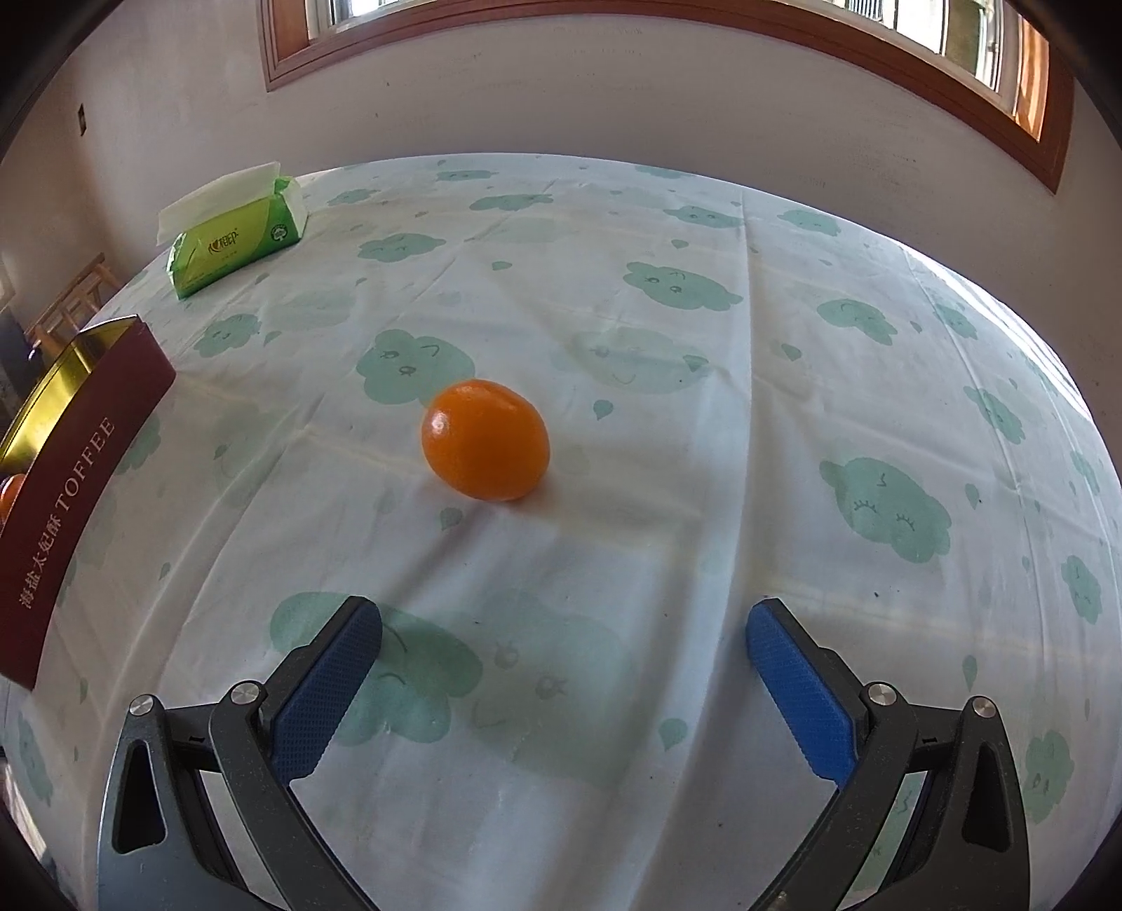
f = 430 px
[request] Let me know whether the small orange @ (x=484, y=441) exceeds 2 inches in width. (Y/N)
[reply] N
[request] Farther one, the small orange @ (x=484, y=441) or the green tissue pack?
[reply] Between the small orange @ (x=484, y=441) and the green tissue pack, the more distant from the lens is the green tissue pack.
